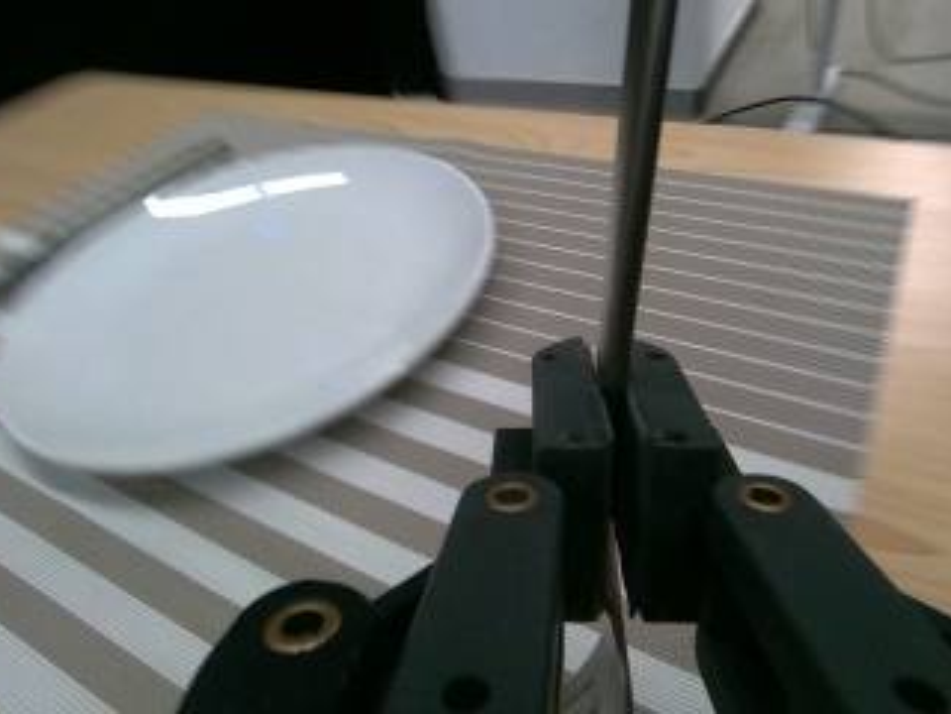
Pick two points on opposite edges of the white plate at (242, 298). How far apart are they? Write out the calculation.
True span ≈ 19.5 cm
Edges: (3, 426), (476, 189)
Span in pixels = sqrt((476 - 3)^2 + (426 - 189)^2) = 529 px
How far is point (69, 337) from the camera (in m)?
0.262
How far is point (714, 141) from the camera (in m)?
0.328
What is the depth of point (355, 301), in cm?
26.5
